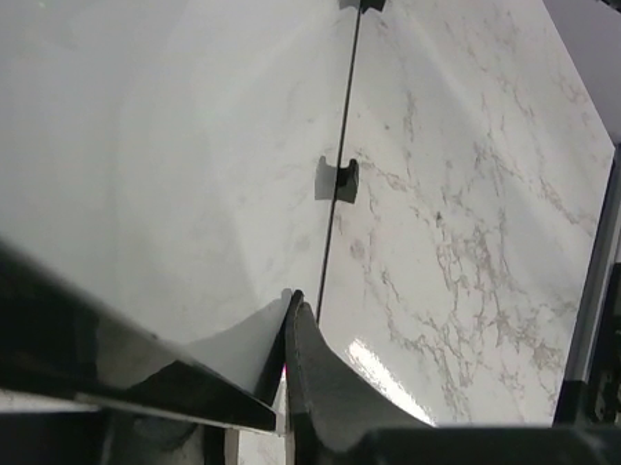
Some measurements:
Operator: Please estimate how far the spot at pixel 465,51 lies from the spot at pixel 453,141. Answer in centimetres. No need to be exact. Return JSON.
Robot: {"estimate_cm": 9}
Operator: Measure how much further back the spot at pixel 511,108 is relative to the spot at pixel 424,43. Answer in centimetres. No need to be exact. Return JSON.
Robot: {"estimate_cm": 9}
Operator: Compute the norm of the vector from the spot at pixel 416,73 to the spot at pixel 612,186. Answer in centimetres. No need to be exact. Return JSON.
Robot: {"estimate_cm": 41}
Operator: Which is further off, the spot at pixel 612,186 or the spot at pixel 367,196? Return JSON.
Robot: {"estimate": "spot at pixel 612,186"}
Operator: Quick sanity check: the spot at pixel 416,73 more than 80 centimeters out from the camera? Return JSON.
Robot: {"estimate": false}
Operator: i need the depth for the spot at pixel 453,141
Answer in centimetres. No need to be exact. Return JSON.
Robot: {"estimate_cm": 45}
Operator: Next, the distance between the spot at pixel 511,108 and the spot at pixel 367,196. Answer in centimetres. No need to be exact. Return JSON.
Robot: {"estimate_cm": 24}
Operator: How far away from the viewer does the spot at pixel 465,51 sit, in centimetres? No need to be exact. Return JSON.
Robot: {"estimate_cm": 48}
